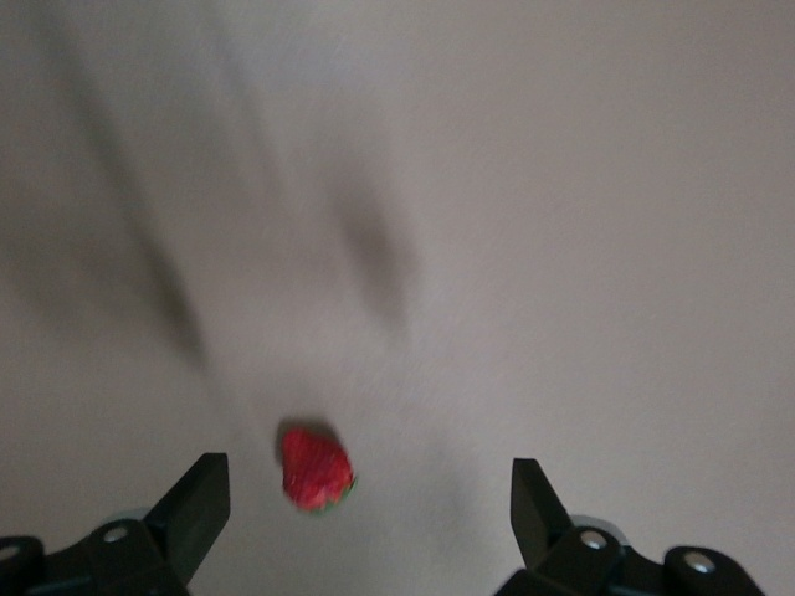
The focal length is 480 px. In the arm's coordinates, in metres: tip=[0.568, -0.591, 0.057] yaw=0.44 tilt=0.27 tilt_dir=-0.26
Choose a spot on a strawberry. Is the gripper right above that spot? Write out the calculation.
Strawberry: at (313, 469)
Going straight down, the gripper lands at: (350, 403)
Offset right in the picture ≈ -0.019 m
Offset up in the picture ≈ -0.022 m
Picture right, in the arm's axes = (cos(yaw), sin(yaw)) = (cos(0.44), sin(0.44)) = (0.905, 0.426)
Picture up, in the arm's axes = (-sin(yaw), cos(yaw)) = (-0.426, 0.905)
Move = offset right × picture right + offset up × picture up = -0.019 × (0.905, 0.426) + (-0.022) × (-0.426, 0.905) = (-0.008, -0.028) m
Target = tip + move = (0.568, -0.591) + (-0.008, -0.028) = (0.560, -0.619) m
Distance to move = √((-0.008)² + (-0.028)²) = 0.029 m
Lined up (within 0.02 m)? 0.029 ≥ 0.02, so no
